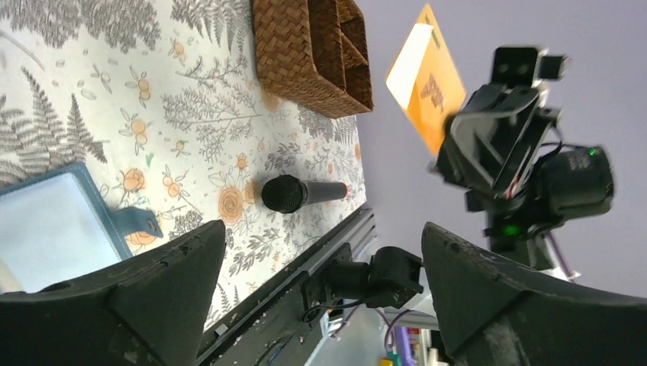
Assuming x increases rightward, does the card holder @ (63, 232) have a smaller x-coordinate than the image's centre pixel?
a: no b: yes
b

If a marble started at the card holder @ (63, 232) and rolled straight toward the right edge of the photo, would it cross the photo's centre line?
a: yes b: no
a

